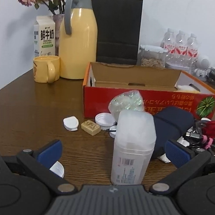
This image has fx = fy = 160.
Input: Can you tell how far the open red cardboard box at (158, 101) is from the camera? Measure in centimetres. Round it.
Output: 32 cm
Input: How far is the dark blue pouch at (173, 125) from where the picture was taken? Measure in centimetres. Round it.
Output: 26 cm
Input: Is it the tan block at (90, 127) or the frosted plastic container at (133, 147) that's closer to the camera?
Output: the frosted plastic container
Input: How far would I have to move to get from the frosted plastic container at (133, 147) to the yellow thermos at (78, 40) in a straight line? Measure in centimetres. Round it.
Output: 44 cm
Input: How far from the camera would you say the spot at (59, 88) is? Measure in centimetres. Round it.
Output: 48 cm
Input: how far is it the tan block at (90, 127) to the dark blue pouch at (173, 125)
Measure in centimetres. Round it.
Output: 14 cm
